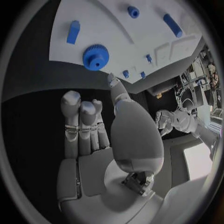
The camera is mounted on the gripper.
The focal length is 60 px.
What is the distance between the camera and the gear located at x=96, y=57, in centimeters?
10.9 centimeters
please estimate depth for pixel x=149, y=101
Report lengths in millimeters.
2429 millimeters
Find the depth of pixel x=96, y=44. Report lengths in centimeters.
9.9 centimeters
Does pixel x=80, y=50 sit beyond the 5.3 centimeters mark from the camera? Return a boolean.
True
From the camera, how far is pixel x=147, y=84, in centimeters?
47.5 centimeters
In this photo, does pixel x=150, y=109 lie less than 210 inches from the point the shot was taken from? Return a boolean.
True
